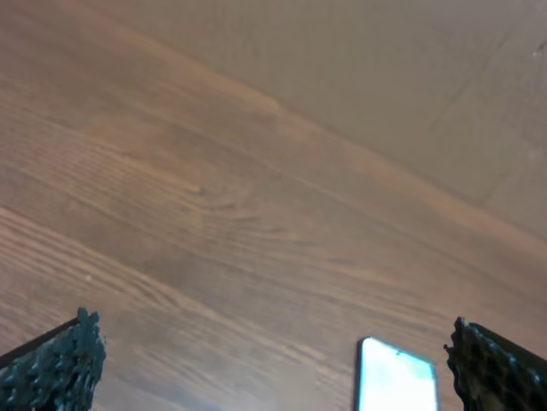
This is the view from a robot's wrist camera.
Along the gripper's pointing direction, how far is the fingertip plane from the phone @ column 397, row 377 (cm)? 15.5
